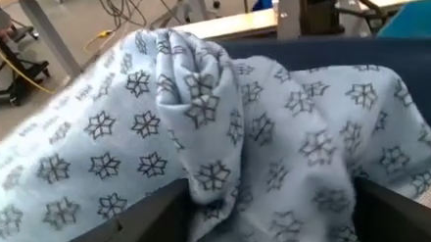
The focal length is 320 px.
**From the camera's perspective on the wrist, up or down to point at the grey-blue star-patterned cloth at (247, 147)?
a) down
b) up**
b

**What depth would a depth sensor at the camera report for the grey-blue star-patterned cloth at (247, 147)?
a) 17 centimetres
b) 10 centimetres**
b

